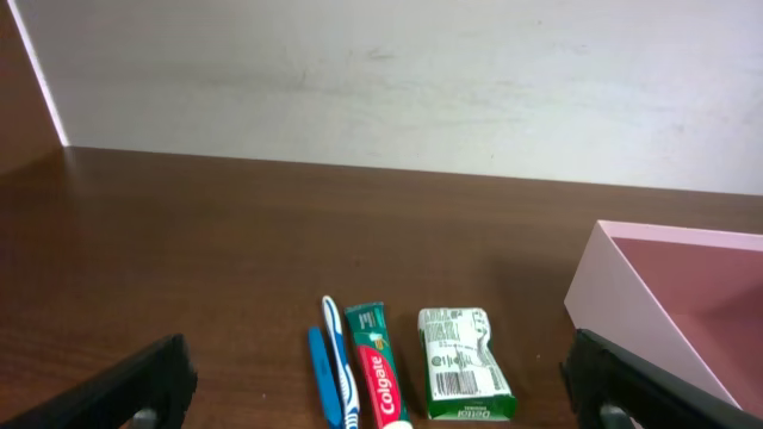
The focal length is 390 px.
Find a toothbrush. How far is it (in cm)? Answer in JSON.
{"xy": [351, 405], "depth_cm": 25.1}
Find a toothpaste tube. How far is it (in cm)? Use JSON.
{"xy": [364, 315], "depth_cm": 32.8}
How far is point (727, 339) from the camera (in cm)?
33.8
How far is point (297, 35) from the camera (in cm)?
54.6
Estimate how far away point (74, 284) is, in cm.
35.8
